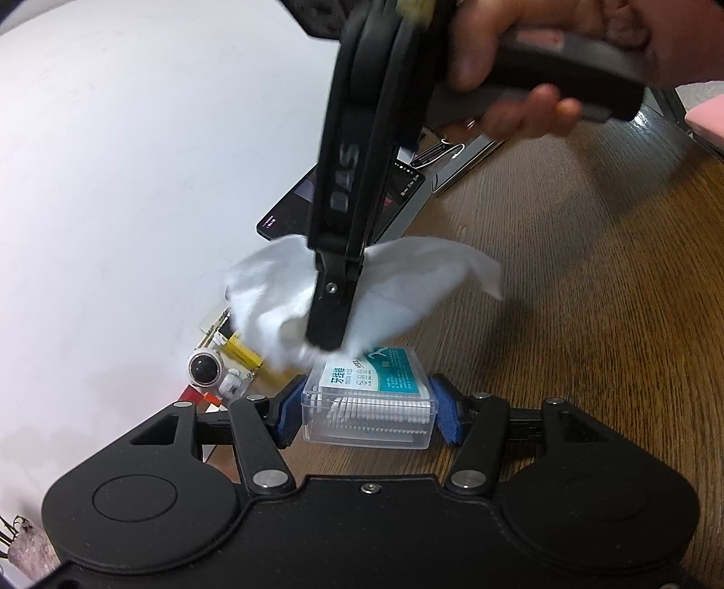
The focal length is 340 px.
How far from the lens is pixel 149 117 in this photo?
687mm

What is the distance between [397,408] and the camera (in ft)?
0.398

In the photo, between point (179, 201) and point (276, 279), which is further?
point (179, 201)

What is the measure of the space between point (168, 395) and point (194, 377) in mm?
94

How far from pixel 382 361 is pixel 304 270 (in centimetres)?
5.5

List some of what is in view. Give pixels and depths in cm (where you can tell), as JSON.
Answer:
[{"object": "white wipe", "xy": [407, 281]}, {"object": "dark tablet", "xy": [289, 203], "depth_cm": 60.1}, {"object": "clear plastic floss-pick box", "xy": [368, 408]}, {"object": "yellow box", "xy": [246, 353]}, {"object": "wooden table", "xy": [588, 317]}]

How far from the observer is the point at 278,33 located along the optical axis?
3.304 ft

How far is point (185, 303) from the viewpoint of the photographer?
68.0 cm

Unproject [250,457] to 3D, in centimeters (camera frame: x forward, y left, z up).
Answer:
(7.1, 2.8, -3.7)

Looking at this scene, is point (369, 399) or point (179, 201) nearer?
point (369, 399)

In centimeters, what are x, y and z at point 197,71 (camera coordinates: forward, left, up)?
(79.4, 55.9, 75.1)

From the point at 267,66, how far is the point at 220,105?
0.987ft

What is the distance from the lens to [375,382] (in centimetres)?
13.3

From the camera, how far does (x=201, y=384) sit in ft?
1.928

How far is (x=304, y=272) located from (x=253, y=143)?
903 mm

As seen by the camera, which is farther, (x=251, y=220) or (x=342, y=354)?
(x=251, y=220)

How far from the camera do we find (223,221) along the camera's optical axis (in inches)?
30.54

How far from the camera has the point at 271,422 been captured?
0.342 ft
